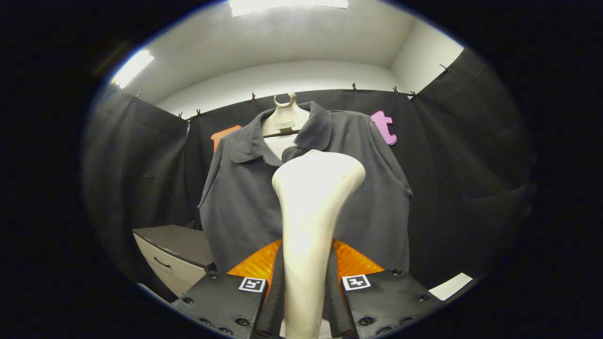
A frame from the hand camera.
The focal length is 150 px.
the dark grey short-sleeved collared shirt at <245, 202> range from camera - 298mm
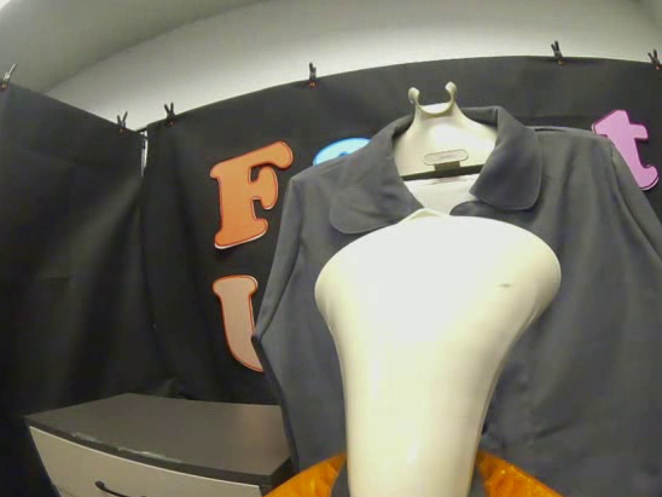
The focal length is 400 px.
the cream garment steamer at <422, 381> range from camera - 105mm
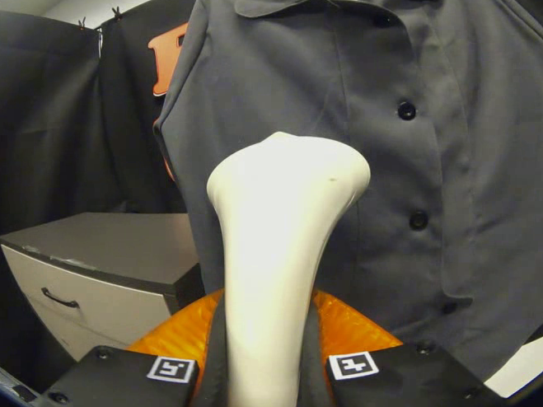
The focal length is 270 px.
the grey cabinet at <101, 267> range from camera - 288mm
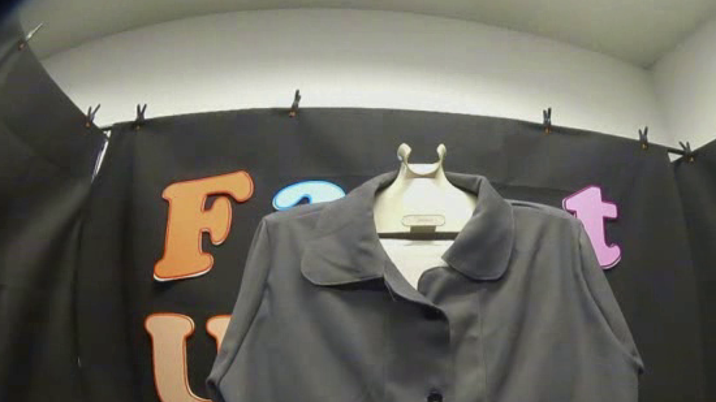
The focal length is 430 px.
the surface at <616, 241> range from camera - 1062mm
